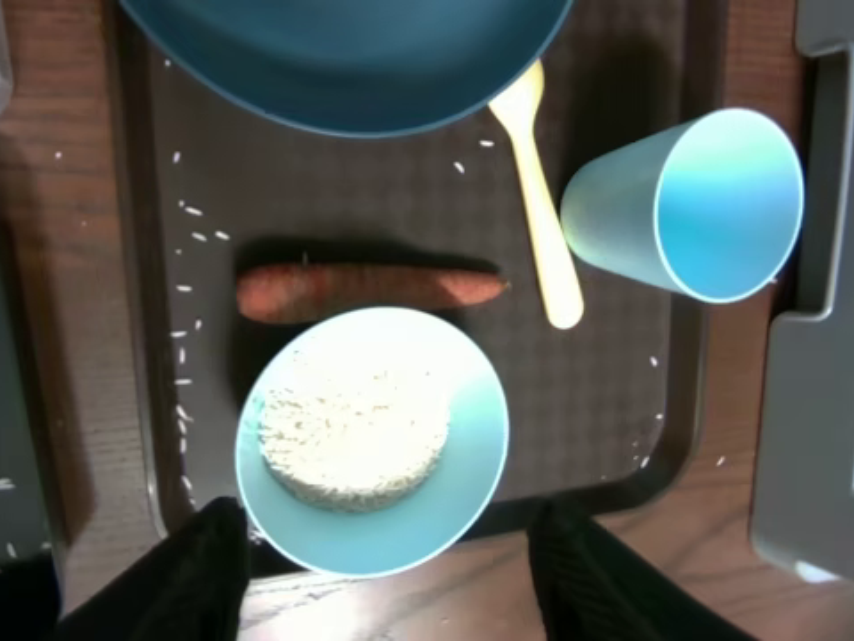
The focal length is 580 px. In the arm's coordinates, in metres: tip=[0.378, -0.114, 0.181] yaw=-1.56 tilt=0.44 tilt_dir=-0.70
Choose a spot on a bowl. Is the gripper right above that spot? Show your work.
Bowl: pixel (370, 437)
Spot straight below the gripper: (265, 344)
Error right in the image ≈ 0.049 m
Error up in the image ≈ -0.047 m
Image right, in the arm's axes = (cos(yaw), sin(yaw)) = (cos(-1.56), sin(-1.56)) = (0.011, -1.000)
Image up, in the arm's axes = (-sin(yaw), cos(yaw)) = (1.000, 0.011)
Move = error right × image right + error up × image up = 0.049 × (0.011, -1.000) + (-0.047) × (1.000, 0.011) = (-0.046, -0.050) m
New position = tip + move = (0.378, -0.114) + (-0.046, -0.050) = (0.332, -0.164) m
Distance to move = √((-0.046)² + (-0.050)²) = 0.068 m
Lined up (within 0.02 m)? 0.068 ≥ 0.02, so no
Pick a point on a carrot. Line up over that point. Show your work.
Carrot: pixel (363, 291)
Spot straight below the gripper: (265, 344)
Error right in the image ≈ 0.041 m
Error up in the image ≈ 0.026 m
Image right, in the arm's axes = (cos(yaw), sin(yaw)) = (cos(-1.56), sin(-1.56)) = (0.011, -1.000)
Image up, in the arm's axes = (-sin(yaw), cos(yaw)) = (1.000, 0.011)
Move = error right × image right + error up × image up = 0.041 × (0.011, -1.000) + 0.026 × (1.000, 0.011) = (0.026, -0.041) m
New position = tip + move = (0.378, -0.114) + (0.026, -0.041) = (0.404, -0.155) m
Distance to move = √(0.026² + (-0.041)²) = 0.049 m
Lined up before the move (within 0.02 m)? 0.049 ≥ 0.02, so no
